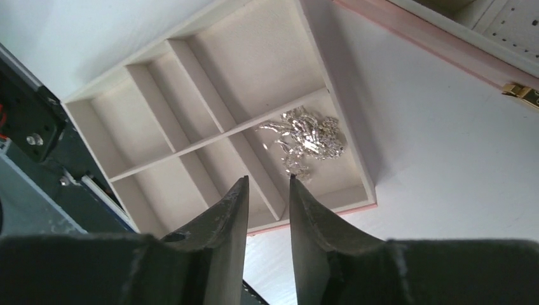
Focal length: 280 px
Question: Locate a beige tray with one point. Answer N/A if you can't see it.
Answer: (267, 57)

